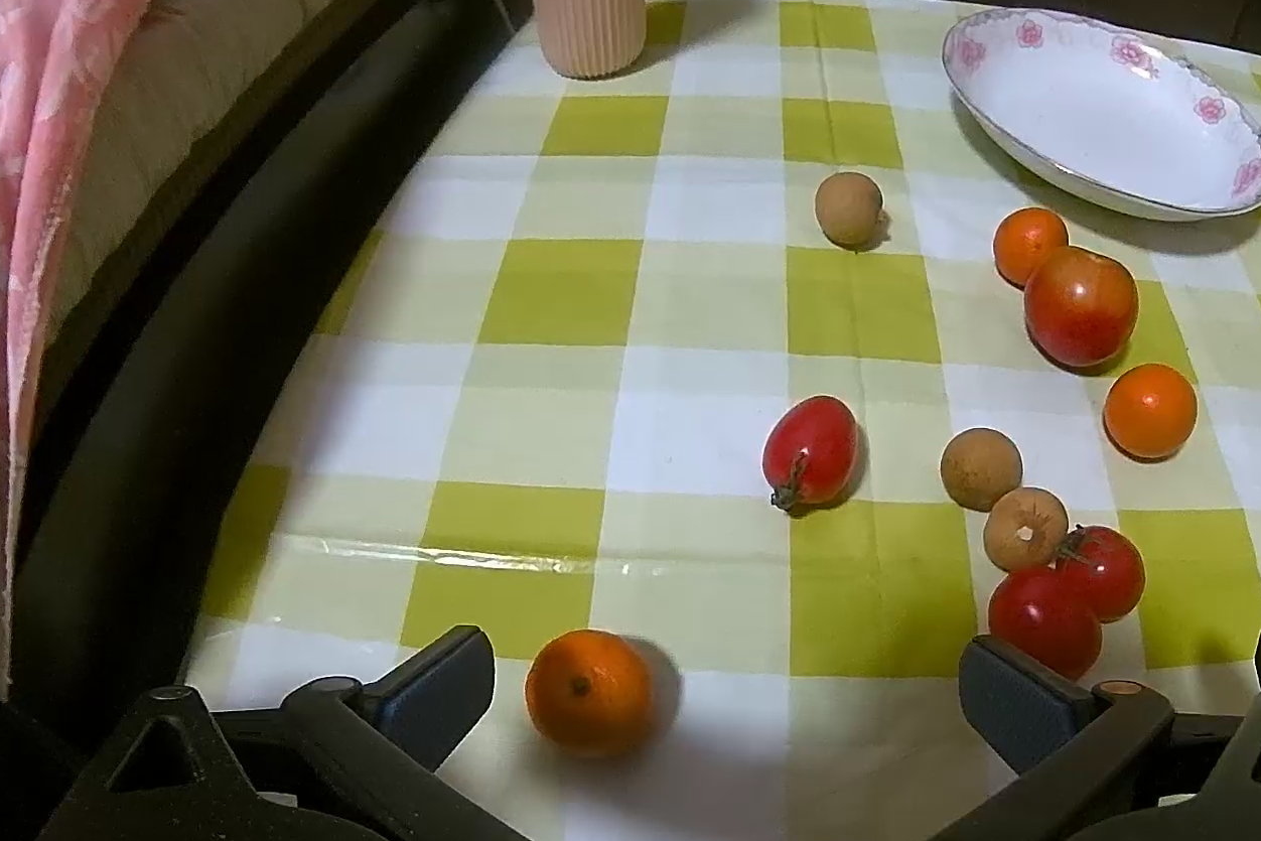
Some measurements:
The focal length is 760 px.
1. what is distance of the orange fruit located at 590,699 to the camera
It's roughly 6.7 in from the lens.
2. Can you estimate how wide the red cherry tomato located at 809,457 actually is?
roughly 1.1 in
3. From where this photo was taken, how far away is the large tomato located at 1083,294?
Depth: 9.2 in.
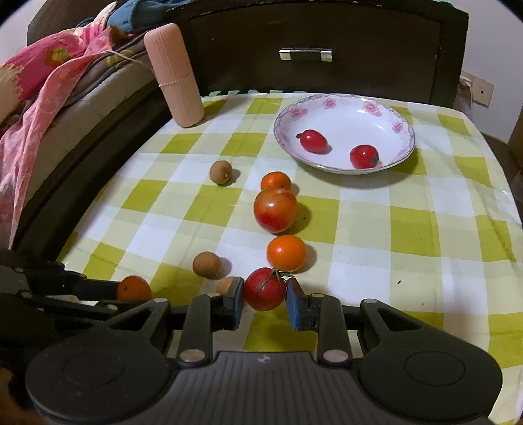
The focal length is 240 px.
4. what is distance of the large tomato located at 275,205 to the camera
It's roughly 8.6 in from the lens.
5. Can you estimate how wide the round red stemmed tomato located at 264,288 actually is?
roughly 0.9 in
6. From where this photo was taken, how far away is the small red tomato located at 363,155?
Depth: 9.4 in.
